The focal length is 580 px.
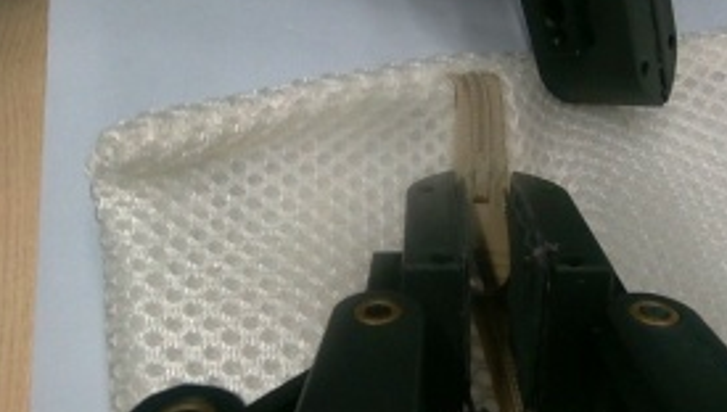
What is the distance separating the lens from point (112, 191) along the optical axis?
0.104 metres

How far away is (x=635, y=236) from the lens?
0.343 feet

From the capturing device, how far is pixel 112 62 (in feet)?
0.466

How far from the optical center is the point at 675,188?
0.388ft

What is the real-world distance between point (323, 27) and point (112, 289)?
0.078m

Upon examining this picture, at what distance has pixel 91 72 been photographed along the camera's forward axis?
0.141 meters

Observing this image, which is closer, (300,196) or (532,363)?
(532,363)

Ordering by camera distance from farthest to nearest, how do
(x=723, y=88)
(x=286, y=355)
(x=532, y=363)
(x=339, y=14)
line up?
(x=339, y=14)
(x=723, y=88)
(x=286, y=355)
(x=532, y=363)

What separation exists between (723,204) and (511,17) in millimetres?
67

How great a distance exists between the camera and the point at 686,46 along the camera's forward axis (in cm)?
12.6

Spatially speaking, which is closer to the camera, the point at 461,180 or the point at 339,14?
the point at 461,180

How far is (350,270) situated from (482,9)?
0.081 metres

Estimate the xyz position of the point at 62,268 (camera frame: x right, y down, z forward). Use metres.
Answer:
(-0.061, 0.013, 0.123)

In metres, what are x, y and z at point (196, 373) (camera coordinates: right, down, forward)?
(-0.026, 0.026, 0.093)

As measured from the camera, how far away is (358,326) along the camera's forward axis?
0.069m

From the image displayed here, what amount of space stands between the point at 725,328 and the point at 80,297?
12.3cm

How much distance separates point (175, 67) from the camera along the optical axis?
0.141 meters

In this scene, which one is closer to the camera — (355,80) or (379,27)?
(355,80)

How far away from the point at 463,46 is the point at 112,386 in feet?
0.341

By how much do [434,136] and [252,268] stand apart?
0.137 ft

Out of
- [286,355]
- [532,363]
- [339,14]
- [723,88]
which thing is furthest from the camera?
[339,14]

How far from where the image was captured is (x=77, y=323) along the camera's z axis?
0.391 ft

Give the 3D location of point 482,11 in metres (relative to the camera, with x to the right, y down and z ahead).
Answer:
(0.030, -0.049, 0.142)
